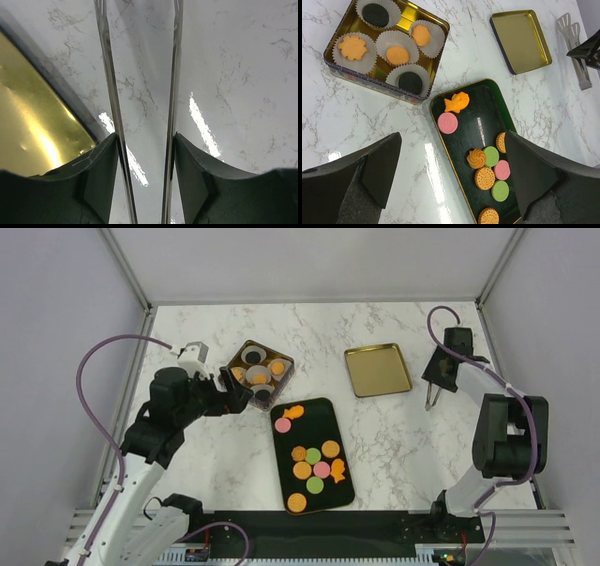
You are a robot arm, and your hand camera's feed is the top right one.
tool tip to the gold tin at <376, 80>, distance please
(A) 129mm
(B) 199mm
(B) 199mm
